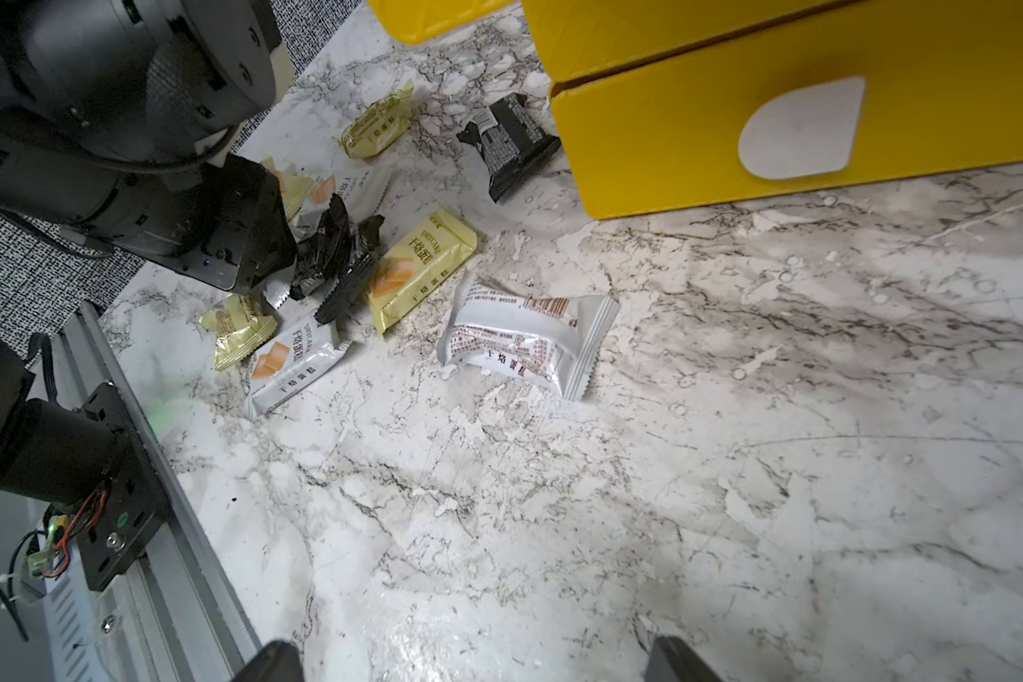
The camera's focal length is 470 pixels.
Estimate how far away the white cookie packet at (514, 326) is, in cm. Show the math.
Actual size ≈ 8.1 cm
Endpoints: (452, 309), (597, 350)
Apparent size = √((597 − 452)² + (350 − 309)²) = 151 px
Distance from the camera = focal length × actual size / apparent size = 470 × 8.1 / 151 = 25.2 cm
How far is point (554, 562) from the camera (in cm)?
19.7
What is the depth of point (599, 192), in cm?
24.1
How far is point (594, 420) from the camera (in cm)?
21.7
